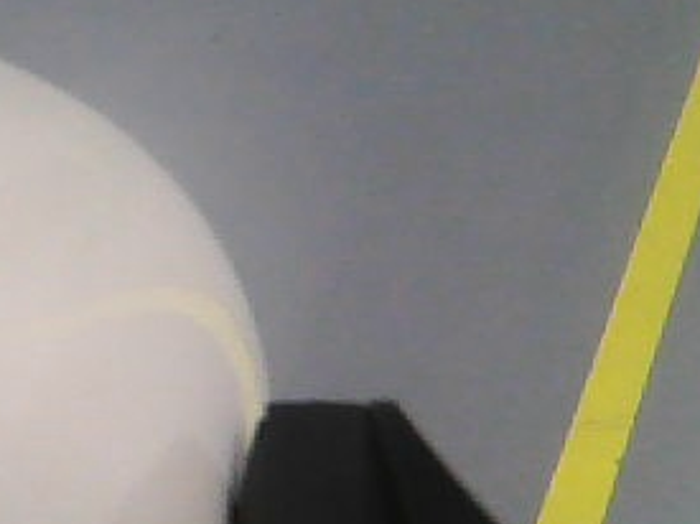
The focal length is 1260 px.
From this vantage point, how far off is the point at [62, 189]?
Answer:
~11.5 cm
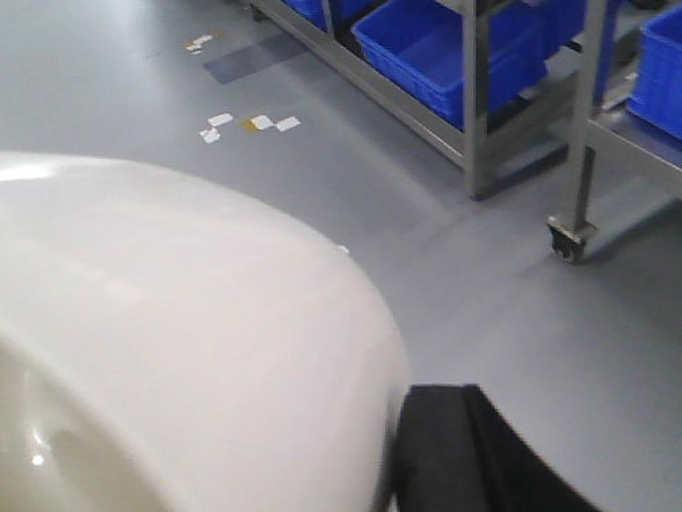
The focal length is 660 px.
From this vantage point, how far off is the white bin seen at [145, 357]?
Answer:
~8.4 cm
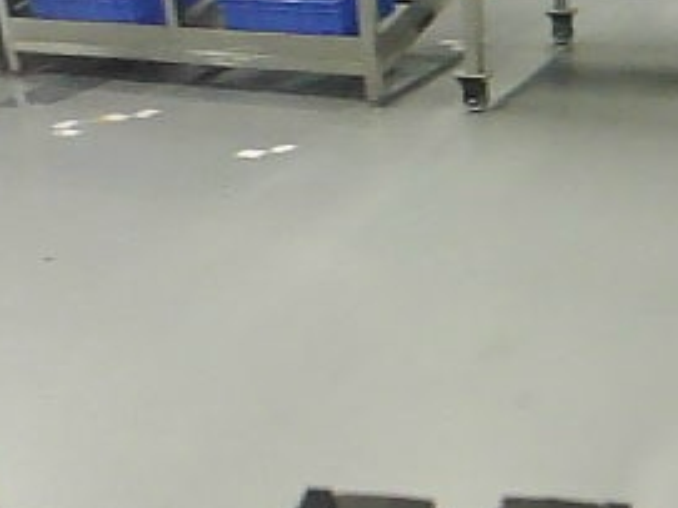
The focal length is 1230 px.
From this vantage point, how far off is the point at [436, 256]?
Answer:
~236.4 cm
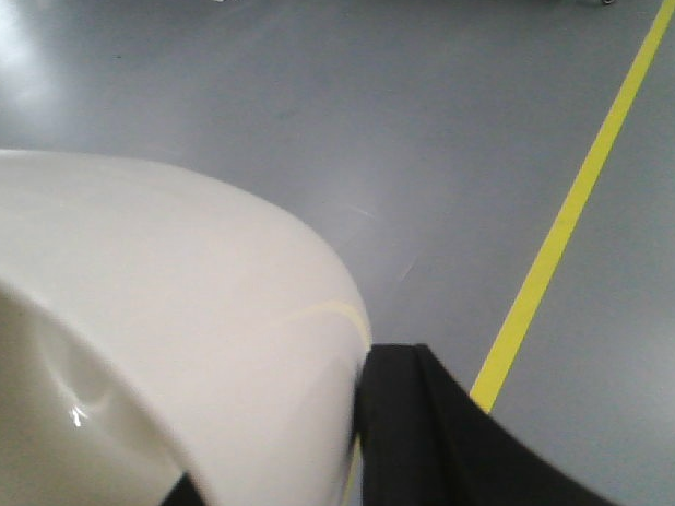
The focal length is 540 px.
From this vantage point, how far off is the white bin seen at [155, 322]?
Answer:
~8.0 cm
